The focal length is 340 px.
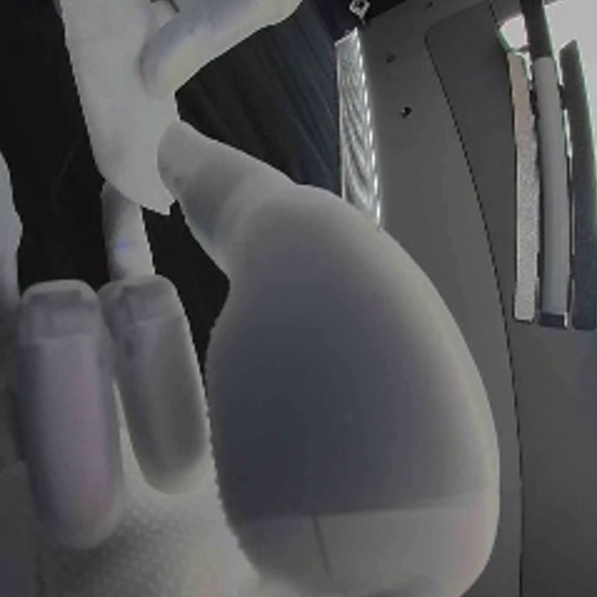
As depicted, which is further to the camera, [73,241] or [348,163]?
[348,163]

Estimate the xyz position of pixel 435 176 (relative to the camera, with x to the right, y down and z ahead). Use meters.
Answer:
(0.735, -0.488, 1.680)

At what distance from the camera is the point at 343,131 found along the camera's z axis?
2.063 m

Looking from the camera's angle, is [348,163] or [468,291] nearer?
[468,291]

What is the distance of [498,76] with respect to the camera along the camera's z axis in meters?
1.669

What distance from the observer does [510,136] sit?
5.003 ft

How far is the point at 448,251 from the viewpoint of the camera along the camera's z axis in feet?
4.948

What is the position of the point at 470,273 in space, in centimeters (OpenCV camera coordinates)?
(76.3, -7.3, 142.1)

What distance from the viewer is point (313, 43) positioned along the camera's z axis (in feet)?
6.492

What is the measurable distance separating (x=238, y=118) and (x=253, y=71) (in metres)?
0.278

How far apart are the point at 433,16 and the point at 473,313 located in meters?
1.888

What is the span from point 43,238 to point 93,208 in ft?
0.371

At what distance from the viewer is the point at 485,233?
1.442 m

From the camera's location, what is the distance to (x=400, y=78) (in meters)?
2.075

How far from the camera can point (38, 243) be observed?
42.2 centimetres

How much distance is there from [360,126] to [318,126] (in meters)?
0.503
